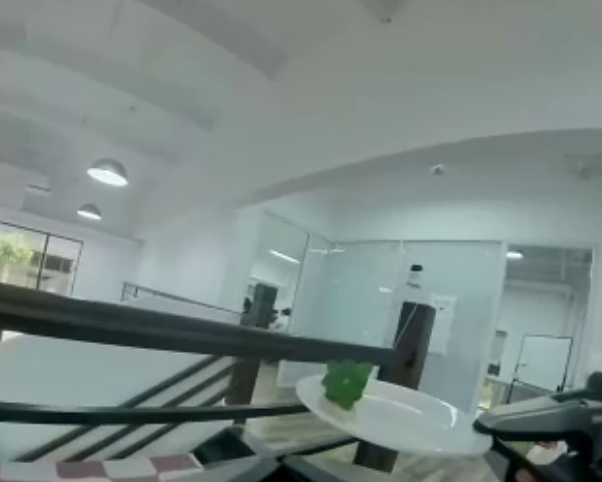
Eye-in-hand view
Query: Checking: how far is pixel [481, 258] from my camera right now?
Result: Roughly 3.32 m.
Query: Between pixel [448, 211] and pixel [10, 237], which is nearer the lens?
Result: Pixel [448, 211].
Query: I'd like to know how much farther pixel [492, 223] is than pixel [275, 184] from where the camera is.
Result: Roughly 0.55 m.
